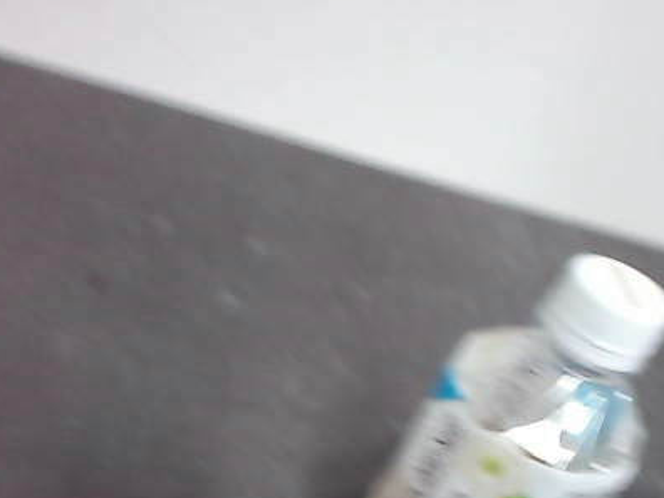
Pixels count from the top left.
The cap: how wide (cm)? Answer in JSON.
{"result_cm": 3.2}
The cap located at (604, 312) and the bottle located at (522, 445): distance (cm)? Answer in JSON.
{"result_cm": 4.1}
